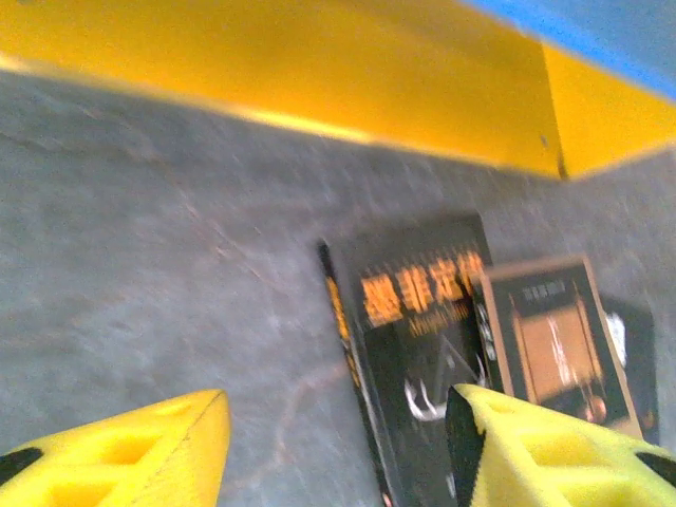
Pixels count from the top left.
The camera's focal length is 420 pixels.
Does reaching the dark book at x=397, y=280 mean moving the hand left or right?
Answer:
With the gripper as reference, the dark book at x=397, y=280 sits to the right.
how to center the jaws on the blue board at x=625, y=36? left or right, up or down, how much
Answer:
To face the blue board head-on, the hand should translate 15.7cm right and 8.1cm up.
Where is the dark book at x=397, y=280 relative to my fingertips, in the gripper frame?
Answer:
The TCP reaches the dark book at x=397, y=280 after a tool-frame translation of 4.0cm right, 6.7cm down and 17.8cm forward.
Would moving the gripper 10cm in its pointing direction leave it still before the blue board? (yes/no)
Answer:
Yes
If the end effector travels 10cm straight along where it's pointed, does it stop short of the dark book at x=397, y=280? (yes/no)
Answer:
Yes
